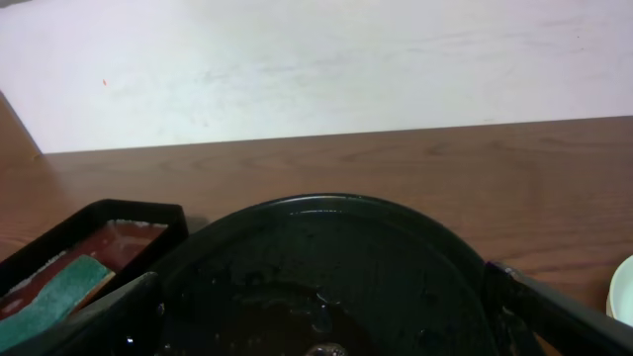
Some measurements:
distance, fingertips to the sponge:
36.5 centimeters
